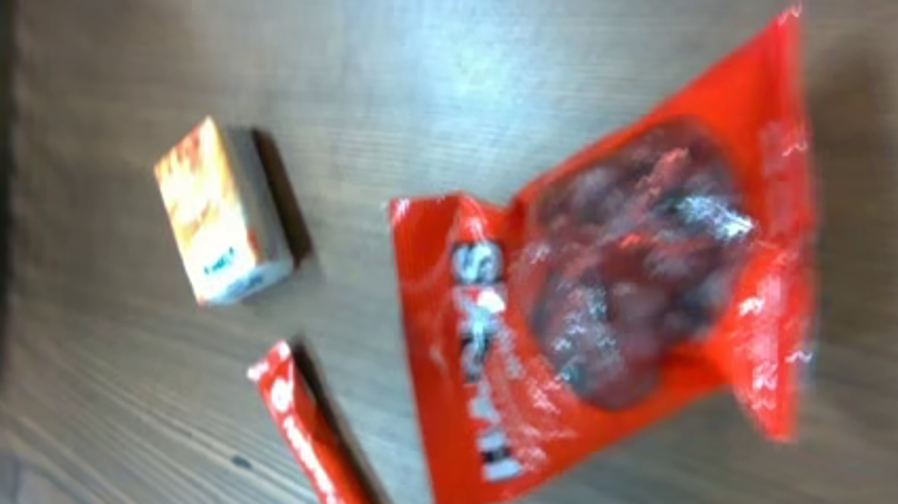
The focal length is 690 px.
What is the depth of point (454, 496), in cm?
24.2
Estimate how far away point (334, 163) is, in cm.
30.3
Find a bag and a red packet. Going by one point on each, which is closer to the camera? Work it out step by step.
Bag: pixel (610, 298), depth ~ 19.4 cm
Red packet: pixel (296, 410), depth ~ 31.7 cm
Compare the depths: 19.4 < 31.7
Closer: bag
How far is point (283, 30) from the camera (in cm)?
31.1
